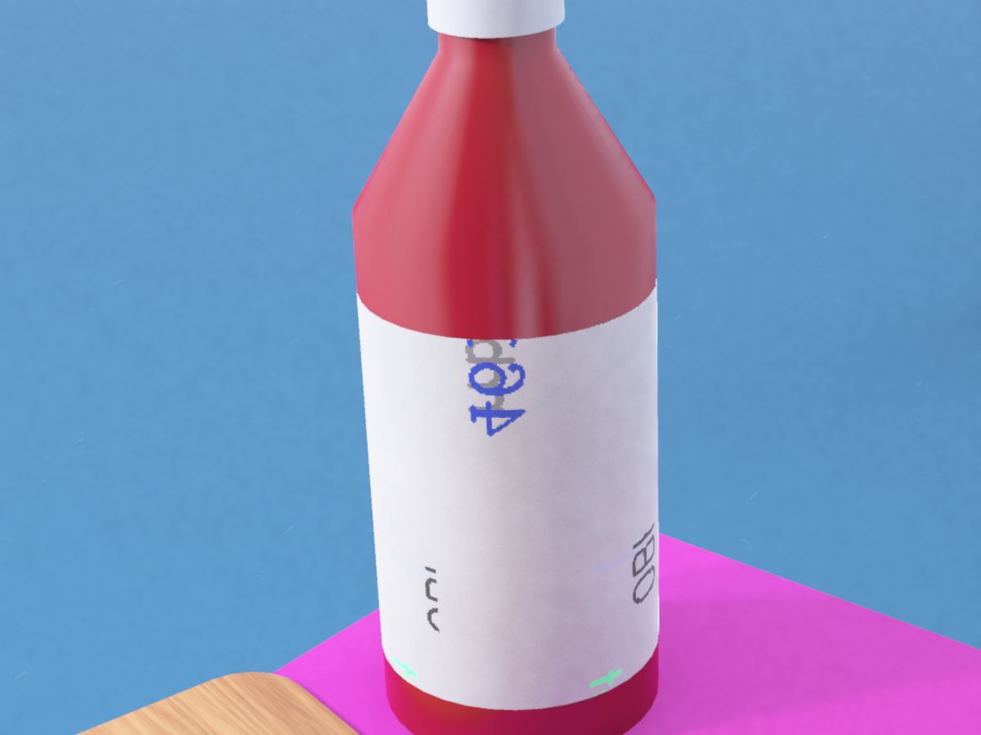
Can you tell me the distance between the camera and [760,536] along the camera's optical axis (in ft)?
6.539

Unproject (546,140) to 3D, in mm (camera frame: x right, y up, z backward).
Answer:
(12, 49, -434)

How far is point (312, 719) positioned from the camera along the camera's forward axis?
0.500 metres

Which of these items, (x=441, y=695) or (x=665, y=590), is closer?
(x=441, y=695)

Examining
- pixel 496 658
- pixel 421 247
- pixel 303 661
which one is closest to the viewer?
pixel 421 247

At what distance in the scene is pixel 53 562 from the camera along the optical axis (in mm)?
2003

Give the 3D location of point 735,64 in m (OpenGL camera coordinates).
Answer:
(0.425, 0.526, -3.496)

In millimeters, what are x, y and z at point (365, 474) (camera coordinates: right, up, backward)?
(-134, -115, -2148)

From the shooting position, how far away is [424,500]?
46.1 cm

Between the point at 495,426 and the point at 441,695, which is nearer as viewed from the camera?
the point at 495,426

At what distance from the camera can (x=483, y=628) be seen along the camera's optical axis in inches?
18.46

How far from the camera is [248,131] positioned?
3.258 meters

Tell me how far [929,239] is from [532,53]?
234.6cm

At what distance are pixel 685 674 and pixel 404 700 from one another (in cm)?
7.4

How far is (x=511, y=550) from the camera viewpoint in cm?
45.9

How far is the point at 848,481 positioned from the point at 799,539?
13.5 centimetres

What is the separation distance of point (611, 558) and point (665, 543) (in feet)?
0.360

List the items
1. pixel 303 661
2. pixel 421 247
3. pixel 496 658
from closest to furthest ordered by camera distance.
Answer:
1. pixel 421 247
2. pixel 496 658
3. pixel 303 661

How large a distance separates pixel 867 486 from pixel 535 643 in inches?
65.18

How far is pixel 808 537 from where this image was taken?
6.522 ft

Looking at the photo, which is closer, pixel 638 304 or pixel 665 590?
pixel 638 304

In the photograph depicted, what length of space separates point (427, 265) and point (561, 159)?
3.7 centimetres

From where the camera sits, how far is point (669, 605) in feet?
1.790
